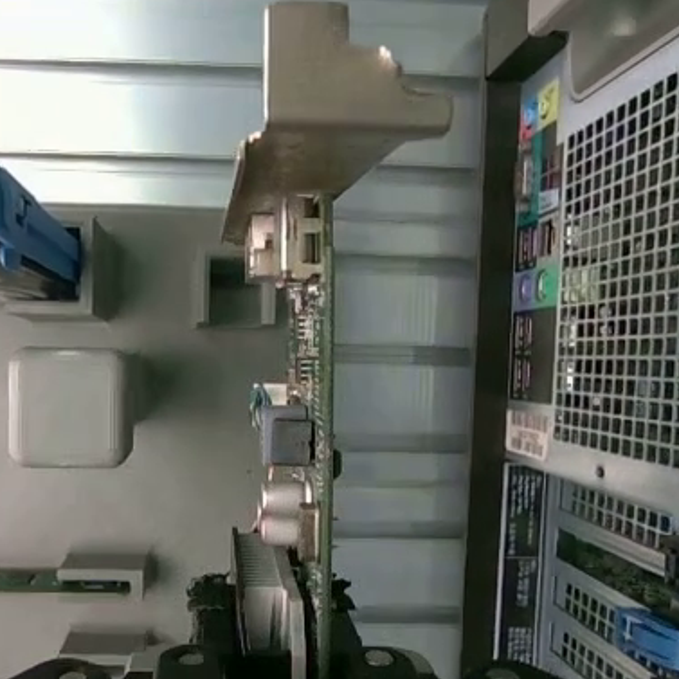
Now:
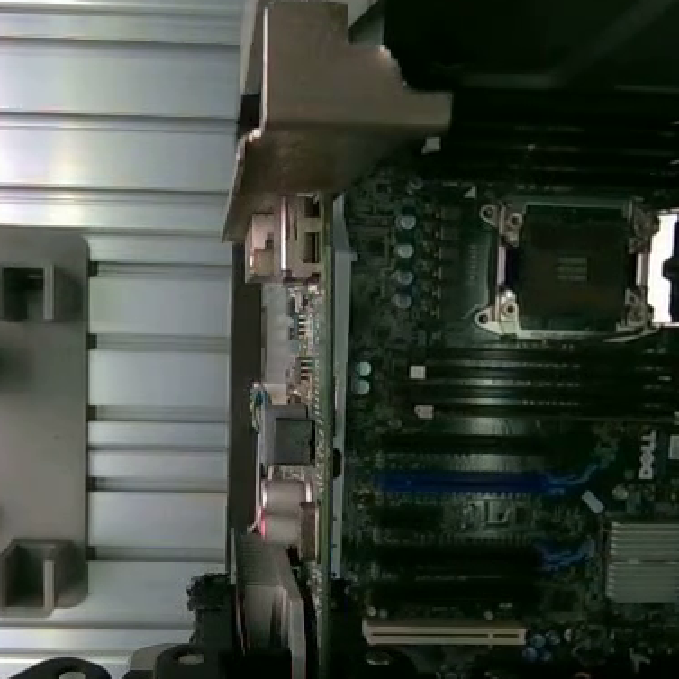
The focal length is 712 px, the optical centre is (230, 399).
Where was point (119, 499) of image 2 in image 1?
hidden
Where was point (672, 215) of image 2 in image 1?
out of view
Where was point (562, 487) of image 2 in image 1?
out of view
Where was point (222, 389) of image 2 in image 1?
[452, 413]
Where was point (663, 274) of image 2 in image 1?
out of view
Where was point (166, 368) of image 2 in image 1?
[384, 386]
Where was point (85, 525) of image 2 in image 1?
hidden
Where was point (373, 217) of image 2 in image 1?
hidden
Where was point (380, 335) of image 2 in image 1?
hidden
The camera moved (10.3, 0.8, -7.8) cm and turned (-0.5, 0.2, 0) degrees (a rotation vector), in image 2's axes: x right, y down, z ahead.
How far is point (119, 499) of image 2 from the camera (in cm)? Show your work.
Same point in image 1: hidden, so can't triangulate
Estimated depth ≈ 40.0 cm
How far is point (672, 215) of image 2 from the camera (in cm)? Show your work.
Same point in image 1: out of view, so can't triangulate
Estimated depth ≈ 36.5 cm
